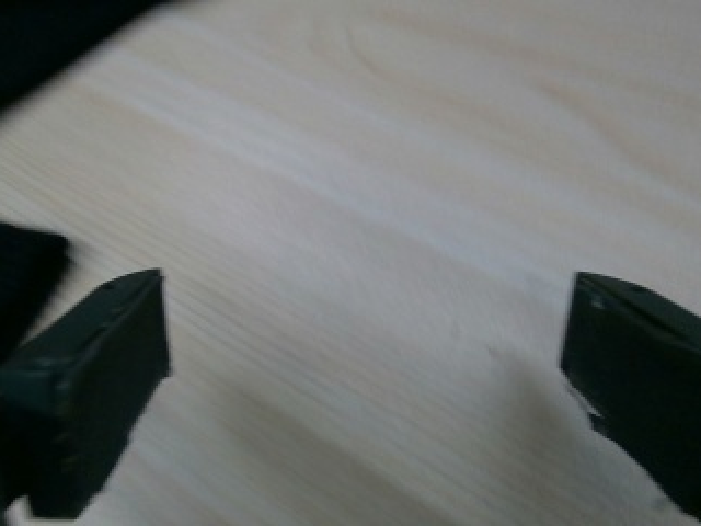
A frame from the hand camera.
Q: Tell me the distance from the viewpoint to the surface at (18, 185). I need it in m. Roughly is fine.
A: It's 0.14 metres away.
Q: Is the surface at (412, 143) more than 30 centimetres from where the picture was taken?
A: no
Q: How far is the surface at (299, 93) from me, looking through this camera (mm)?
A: 157 millimetres, roughly.
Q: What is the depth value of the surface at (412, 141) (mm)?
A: Somewhere near 146 millimetres.
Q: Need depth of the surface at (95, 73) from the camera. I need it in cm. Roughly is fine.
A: It's 17 centimetres away.
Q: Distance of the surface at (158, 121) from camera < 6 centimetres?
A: no
